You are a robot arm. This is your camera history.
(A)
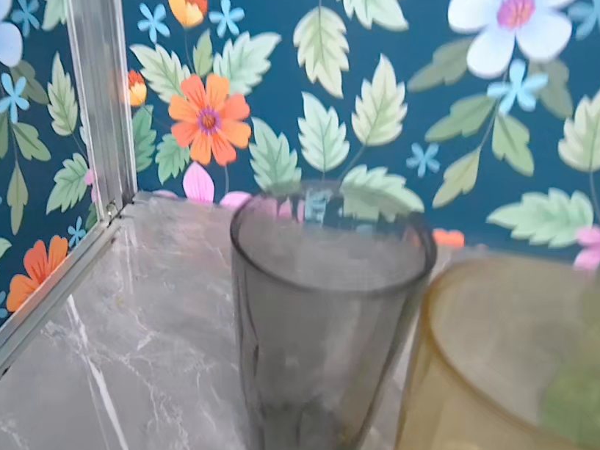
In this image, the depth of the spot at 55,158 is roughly 18 inches.
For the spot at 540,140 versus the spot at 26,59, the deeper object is the spot at 540,140.
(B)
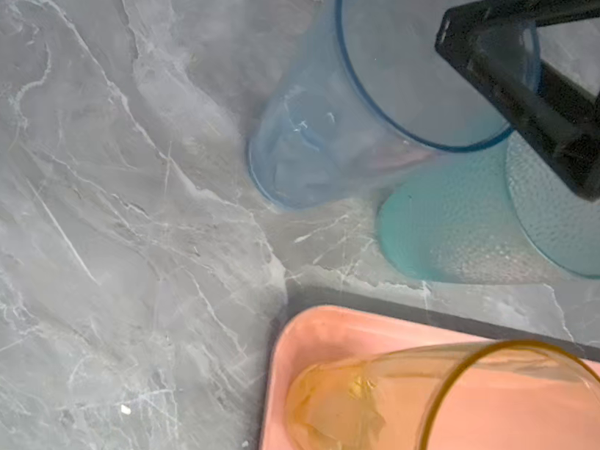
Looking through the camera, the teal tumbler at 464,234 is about 10 inches away.
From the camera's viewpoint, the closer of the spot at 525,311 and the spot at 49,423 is the spot at 49,423.
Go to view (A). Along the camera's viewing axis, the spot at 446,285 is 8 inches out.
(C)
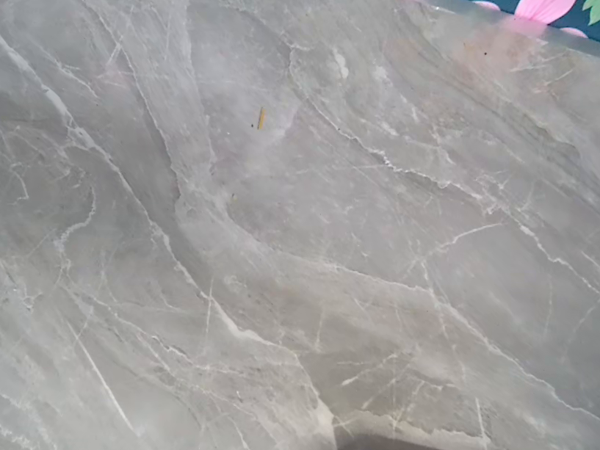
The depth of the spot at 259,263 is 12 inches.
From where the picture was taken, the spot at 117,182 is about 11 inches away.
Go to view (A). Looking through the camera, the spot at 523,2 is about 17 inches away.
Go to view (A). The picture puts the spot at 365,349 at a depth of 8 inches.
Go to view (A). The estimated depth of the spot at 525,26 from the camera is 17 inches.
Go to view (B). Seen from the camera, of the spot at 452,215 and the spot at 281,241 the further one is the spot at 281,241.
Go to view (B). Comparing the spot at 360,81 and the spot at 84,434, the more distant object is the spot at 84,434.
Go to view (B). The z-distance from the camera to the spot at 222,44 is 12 inches.
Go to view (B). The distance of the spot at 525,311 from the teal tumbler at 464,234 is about 6 inches.
